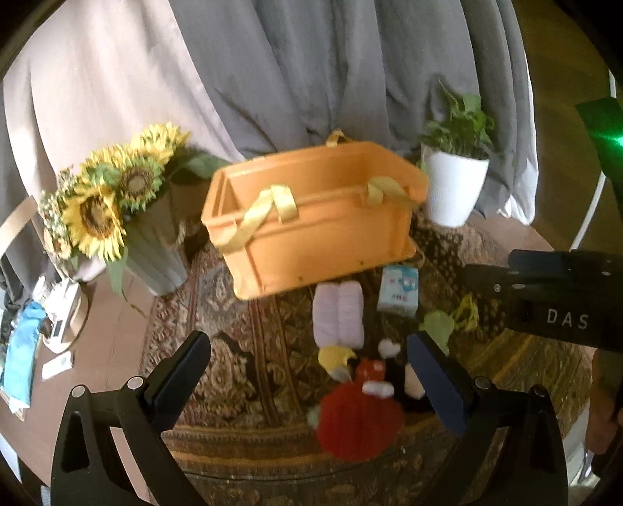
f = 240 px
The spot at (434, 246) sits 38.6 cm from the camera.
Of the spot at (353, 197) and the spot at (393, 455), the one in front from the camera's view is the spot at (393, 455).
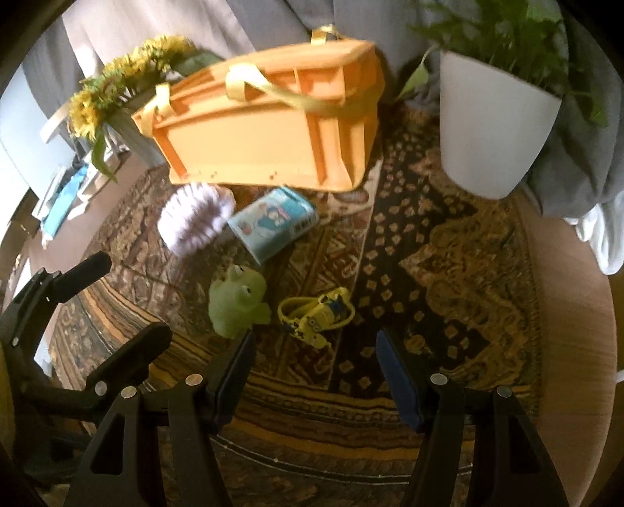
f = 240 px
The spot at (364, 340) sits 17.1 cm from the camera.
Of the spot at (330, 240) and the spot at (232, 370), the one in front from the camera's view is the spot at (232, 370).
